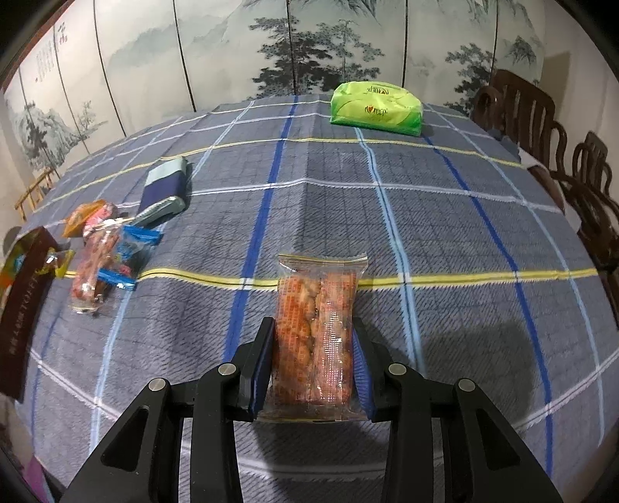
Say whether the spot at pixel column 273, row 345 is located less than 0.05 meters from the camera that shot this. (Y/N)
N.
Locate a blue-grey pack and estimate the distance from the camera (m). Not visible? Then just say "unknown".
column 163, row 185, 0.216 meters
